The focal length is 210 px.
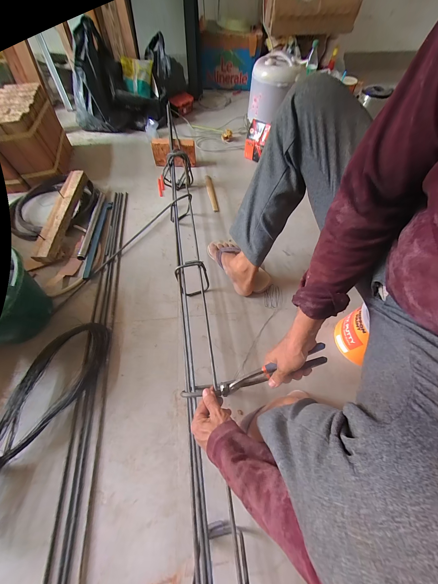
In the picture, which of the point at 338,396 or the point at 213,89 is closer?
the point at 338,396

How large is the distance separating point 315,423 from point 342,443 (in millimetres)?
87

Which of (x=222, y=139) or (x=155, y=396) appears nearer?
(x=155, y=396)

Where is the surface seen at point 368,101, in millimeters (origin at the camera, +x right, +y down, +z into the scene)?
(624, -791, 871)

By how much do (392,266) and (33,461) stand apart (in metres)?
0.796

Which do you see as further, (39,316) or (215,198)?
(215,198)

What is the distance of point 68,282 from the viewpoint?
2.254 feet

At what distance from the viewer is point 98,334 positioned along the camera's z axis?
1.879ft

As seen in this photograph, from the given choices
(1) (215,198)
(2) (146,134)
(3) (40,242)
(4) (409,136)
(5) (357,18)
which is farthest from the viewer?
(5) (357,18)

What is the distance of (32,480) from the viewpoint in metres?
0.456

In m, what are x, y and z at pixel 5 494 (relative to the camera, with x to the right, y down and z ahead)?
(-0.451, 0.428, 0.442)

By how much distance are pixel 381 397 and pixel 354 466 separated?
0.084 m

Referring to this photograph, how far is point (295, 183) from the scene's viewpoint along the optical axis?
438 mm

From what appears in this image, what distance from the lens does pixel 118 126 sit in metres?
1.046

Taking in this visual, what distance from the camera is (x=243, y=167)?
102.6 cm

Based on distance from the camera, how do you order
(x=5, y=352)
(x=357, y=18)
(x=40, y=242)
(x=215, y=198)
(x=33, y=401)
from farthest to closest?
(x=357, y=18) > (x=215, y=198) > (x=40, y=242) > (x=5, y=352) > (x=33, y=401)

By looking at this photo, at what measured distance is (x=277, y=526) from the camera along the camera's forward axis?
0.235 meters

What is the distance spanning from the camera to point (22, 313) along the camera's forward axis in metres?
0.526

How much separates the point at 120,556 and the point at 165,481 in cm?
13.4

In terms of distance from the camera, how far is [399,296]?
280 millimetres

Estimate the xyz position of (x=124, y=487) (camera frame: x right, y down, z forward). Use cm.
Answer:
(-20.6, 42.4, 45.4)

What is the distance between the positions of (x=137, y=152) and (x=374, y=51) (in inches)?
77.54

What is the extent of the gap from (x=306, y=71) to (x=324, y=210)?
1333 mm
